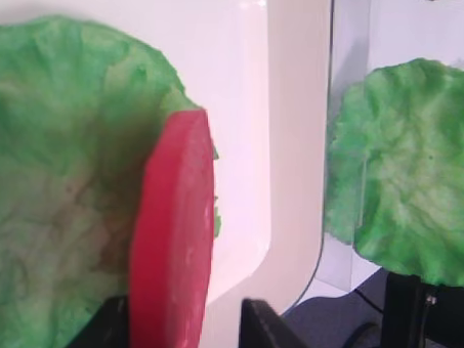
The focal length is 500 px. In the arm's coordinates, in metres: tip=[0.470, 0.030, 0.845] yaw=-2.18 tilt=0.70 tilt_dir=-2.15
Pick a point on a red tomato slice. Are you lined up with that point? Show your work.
Red tomato slice: at (174, 257)
Where the gripper would land, going straight down: (87, 253)
Gap right in the image ≈ -0.010 m (measured in the arm's xy plane; from this camera angle, the point appears right of the landing spot)
Gap up in the image ≈ 0.021 m
Image right, in the arm's axes = (cos(yaw), sin(yaw)) = (cos(-2.18), sin(-2.18)) = (-0.572, -0.820)
Image up, in the arm's axes = (-sin(yaw), cos(yaw)) = (0.820, -0.572)
Move = gap right × image right + gap up × image up = -0.010 × (-0.572, -0.820) + 0.021 × (0.820, -0.572) = (0.023, -0.004) m
Target = tip + move = (0.470, 0.030) + (0.023, -0.004) = (0.493, 0.026) m
Distance to move = √(0.023² + (-0.004)²) = 0.023 m
Lined up (within 0.02 m)? 0.023 ≥ 0.02, so no
